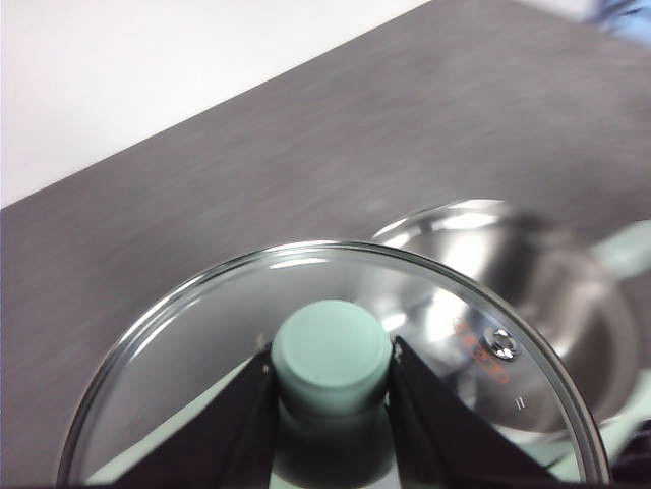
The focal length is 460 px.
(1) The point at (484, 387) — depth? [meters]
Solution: 0.168 meters
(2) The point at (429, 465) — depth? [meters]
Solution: 0.078 meters
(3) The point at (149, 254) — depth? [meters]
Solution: 0.468 meters
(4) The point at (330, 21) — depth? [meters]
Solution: 0.681 meters
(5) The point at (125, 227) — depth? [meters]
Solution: 0.490 meters
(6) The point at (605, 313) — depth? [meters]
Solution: 0.264 meters
